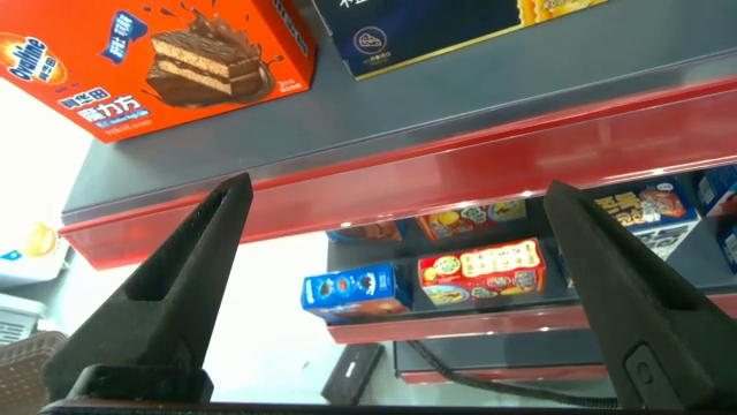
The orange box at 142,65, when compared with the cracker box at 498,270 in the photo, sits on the left.
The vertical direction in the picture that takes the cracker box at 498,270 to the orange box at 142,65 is up.
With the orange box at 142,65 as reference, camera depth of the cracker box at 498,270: farther.
